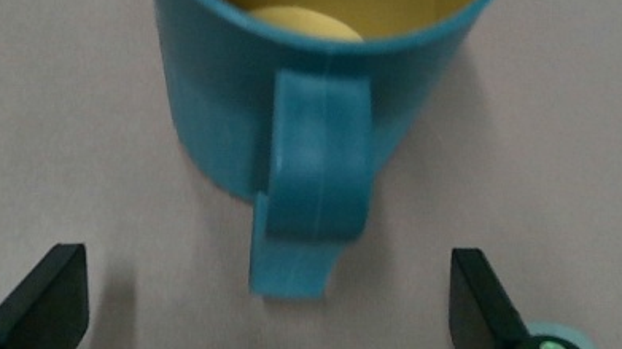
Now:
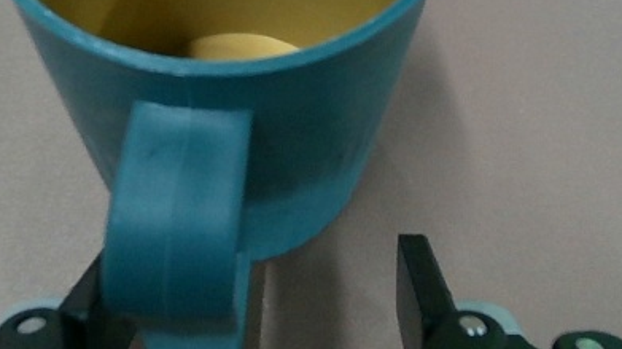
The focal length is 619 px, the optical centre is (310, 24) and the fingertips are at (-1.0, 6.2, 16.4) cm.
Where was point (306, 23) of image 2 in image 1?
[352, 0]
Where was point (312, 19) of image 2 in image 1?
out of view
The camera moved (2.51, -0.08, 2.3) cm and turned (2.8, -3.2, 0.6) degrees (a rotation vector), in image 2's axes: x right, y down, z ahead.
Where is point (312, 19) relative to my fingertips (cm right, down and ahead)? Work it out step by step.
In image 1: out of view, so can't triangulate
Depth ≈ 18.1 cm
Right of the camera = (x − centre x) × depth / focal length = (312 − 310) × 18.1 / 619 = 0.1 cm
Down from the camera = (y − centre y) × depth / focal length = (19 − 24) × 18.1 / 619 = -0.1 cm
From the fingertips = (right, down, depth) − fingertips = (0.1, -0.1, 18.1) − (-1.0, 6.2, 16.4) = (1.1, -6.3, 1.7) cm
Between the fingers? no
